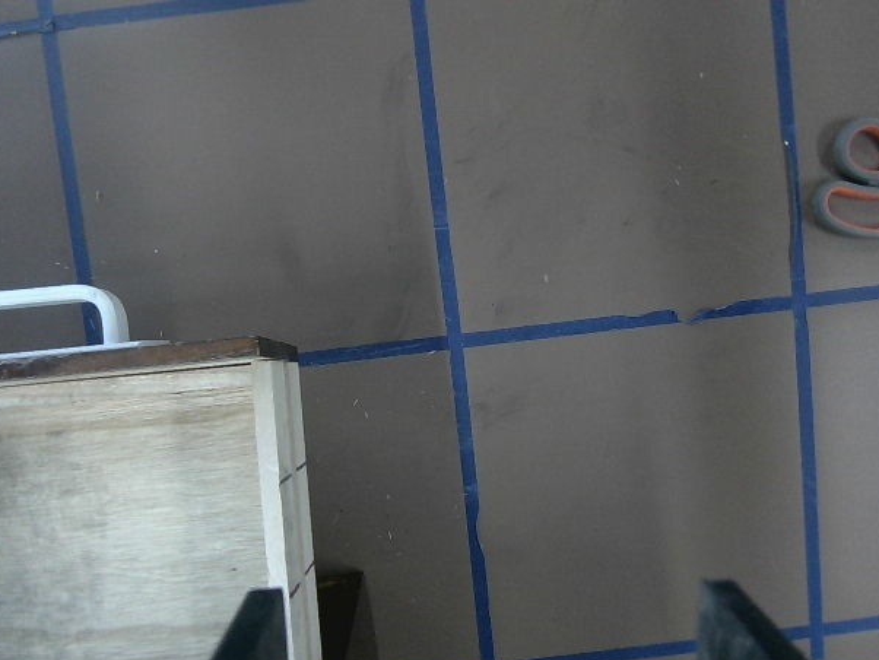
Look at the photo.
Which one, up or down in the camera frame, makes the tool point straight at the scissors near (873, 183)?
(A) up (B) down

(A)

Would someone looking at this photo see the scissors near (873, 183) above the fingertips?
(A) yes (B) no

(A)

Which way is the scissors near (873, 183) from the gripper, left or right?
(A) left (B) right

(B)

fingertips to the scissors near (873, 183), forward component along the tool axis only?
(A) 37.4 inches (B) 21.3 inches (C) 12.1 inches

(C)

